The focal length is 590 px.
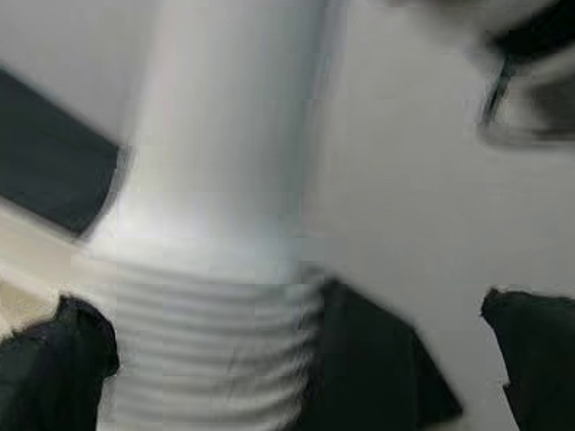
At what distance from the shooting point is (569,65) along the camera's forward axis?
0.630ft

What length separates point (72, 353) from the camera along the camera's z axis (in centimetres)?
8.2

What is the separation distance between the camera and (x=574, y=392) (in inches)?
3.10

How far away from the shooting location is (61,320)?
0.09 metres

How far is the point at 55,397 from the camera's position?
7.4 cm

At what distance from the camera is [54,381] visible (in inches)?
2.93

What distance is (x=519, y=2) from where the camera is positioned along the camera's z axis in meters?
0.17

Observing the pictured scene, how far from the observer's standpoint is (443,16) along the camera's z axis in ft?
0.60

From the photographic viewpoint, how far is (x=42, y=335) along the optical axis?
7.9 cm
